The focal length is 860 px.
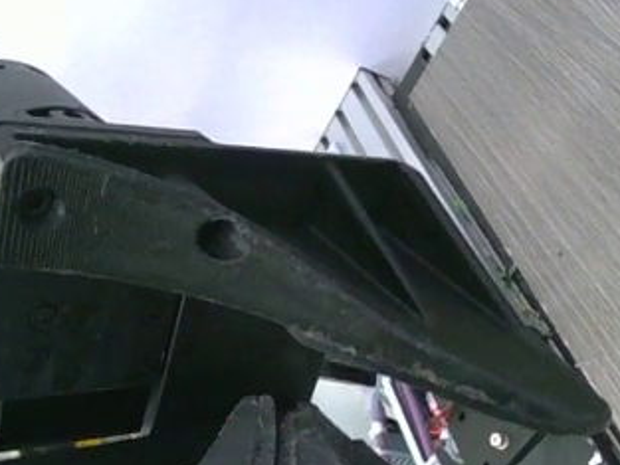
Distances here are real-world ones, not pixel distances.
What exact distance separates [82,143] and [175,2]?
573 millimetres

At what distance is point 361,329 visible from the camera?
158 mm

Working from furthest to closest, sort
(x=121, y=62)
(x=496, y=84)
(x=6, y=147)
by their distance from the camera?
(x=121, y=62)
(x=496, y=84)
(x=6, y=147)

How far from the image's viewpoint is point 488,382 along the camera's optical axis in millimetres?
156

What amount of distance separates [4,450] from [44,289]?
0.043 m

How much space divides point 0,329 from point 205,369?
0.049m

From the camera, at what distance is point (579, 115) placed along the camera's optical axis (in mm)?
525

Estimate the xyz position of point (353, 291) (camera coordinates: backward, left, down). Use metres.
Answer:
(-0.161, -0.008, 0.011)

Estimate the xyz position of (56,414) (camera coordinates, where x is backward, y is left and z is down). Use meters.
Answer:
(-0.197, 0.060, 0.043)

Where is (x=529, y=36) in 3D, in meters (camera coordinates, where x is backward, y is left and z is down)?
(-0.587, -0.146, -0.129)

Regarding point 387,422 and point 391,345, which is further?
point 387,422

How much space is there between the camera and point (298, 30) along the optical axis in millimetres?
745

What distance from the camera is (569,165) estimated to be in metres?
0.520

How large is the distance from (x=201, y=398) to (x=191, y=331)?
0.020 m

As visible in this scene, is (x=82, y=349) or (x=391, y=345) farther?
(x=82, y=349)

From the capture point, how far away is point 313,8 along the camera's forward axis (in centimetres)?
73.7

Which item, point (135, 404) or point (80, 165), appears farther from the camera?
point (135, 404)

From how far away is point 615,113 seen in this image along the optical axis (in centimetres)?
49.8

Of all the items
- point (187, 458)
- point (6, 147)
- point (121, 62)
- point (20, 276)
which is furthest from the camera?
point (121, 62)

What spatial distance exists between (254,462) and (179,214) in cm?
6.3

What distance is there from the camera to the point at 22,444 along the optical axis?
7.56 inches

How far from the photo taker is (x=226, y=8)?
71.9 centimetres

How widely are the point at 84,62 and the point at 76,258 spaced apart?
596 mm
